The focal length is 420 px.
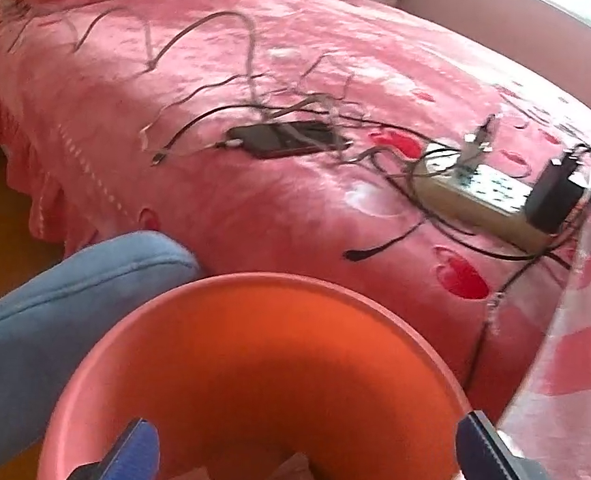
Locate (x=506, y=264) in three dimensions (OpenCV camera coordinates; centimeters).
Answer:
(19.1, 1.7, 34.5)

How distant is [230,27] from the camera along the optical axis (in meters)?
0.87

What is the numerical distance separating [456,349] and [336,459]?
0.12 m

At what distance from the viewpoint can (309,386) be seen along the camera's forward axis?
0.28 metres

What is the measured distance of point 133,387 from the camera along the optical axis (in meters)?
0.21

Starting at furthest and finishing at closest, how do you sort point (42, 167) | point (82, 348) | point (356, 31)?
point (356, 31), point (42, 167), point (82, 348)

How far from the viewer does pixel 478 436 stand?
90 mm

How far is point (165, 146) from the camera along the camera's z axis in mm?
428

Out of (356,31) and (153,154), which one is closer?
(153,154)

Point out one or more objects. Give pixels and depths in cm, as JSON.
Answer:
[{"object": "pink bin", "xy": [122, 361], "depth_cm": 19.5}]

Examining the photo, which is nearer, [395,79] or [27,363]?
[27,363]

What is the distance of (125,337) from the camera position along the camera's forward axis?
0.647ft

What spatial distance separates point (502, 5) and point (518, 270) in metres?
2.71

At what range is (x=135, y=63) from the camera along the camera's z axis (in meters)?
0.57

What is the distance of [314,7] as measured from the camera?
1.20m

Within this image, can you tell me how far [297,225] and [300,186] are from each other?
0.05 m

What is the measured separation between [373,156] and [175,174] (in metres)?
0.22

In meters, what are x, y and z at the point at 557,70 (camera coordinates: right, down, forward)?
(1.627, -1.154, 2.124)
